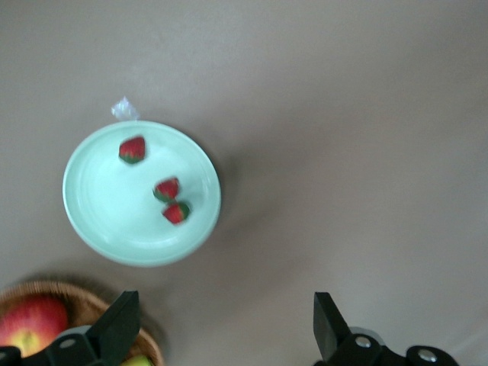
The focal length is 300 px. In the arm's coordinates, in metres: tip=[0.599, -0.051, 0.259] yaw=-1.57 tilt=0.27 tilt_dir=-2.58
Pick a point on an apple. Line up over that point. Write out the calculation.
Apple: at (31, 322)
Spot straight below the gripper: (211, 176)
Gap right in the image ≈ -0.238 m
Gap up in the image ≈ -0.165 m
Image right, in the arm's axes = (cos(yaw), sin(yaw)) = (cos(-1.57), sin(-1.57)) = (0.001, -1.000)
Image up, in the arm's axes = (-sin(yaw), cos(yaw)) = (1.000, 0.001)
Move = gap right · image right + gap up · image up = -0.238 · (0.001, -1.000) + (-0.165) · (1.000, 0.001) = (-0.165, 0.238) m
New position = tip + move = (0.599, -0.051) + (-0.165, 0.238) = (0.434, 0.187) m
Distance to move = √((-0.165)² + 0.238²) = 0.290 m
Lined up before moving (within 0.02 m)? 0.290 ≥ 0.02, so no
